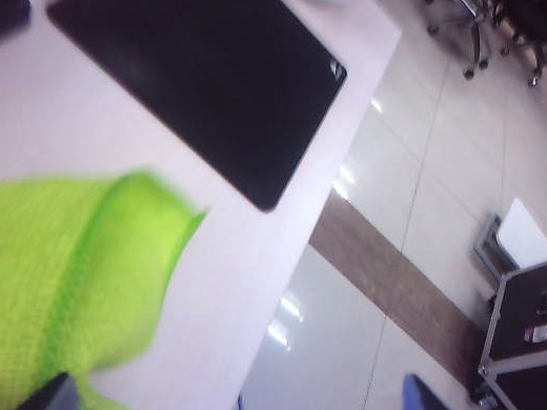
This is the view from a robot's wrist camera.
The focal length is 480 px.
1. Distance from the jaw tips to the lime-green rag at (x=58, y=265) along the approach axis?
176 millimetres or so.
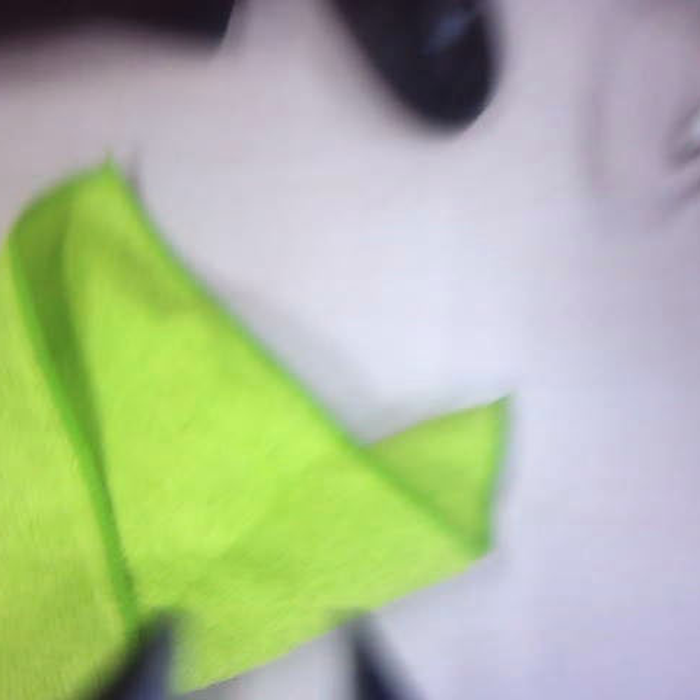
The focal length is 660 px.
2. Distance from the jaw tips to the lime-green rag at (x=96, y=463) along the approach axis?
117 millimetres or so.
